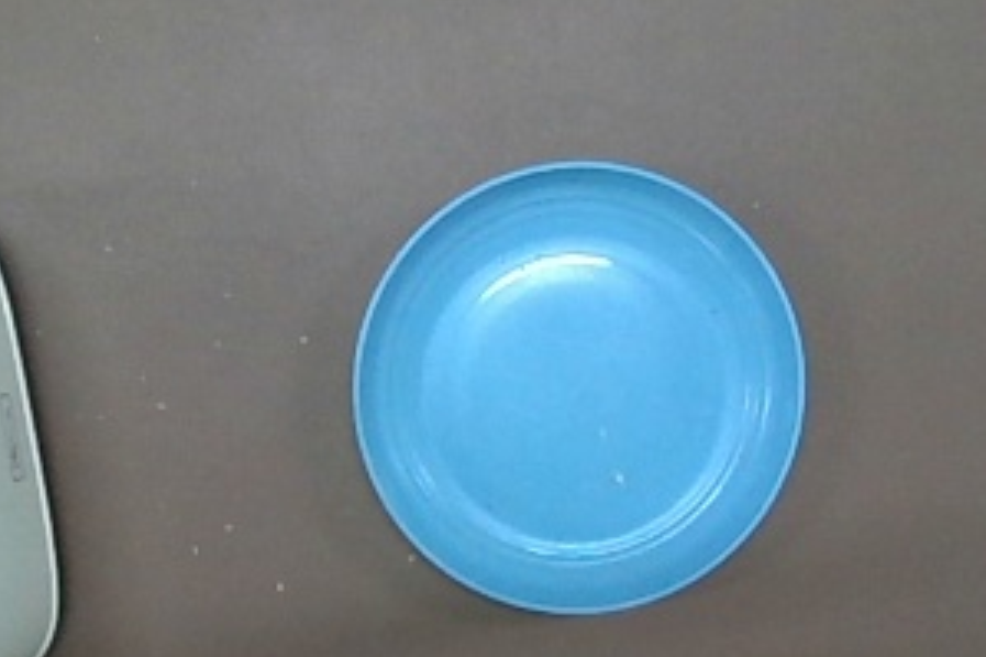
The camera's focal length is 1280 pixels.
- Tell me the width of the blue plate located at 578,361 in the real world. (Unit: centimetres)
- 19.6 cm
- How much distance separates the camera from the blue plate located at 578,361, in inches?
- 22.6 in
